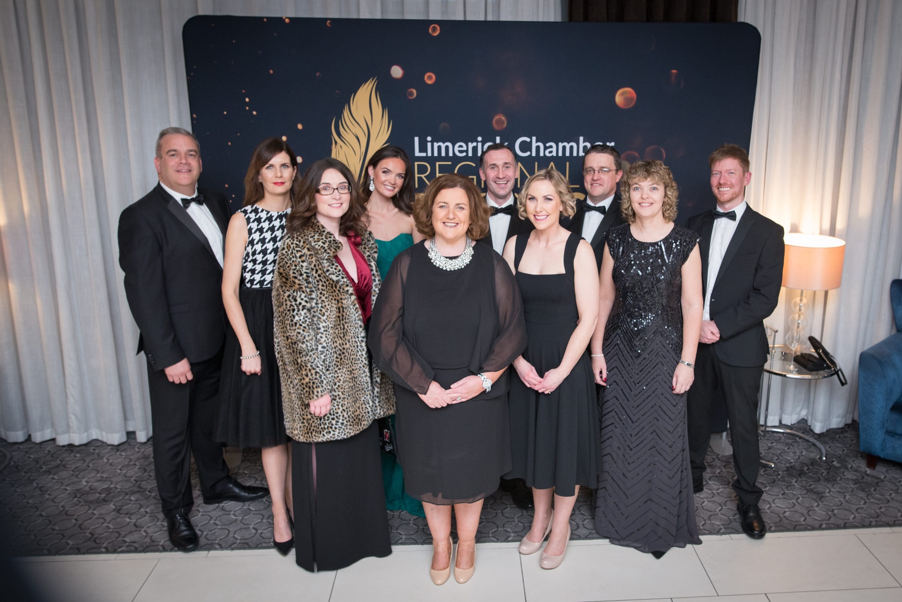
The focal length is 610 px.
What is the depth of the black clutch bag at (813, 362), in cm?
365.4
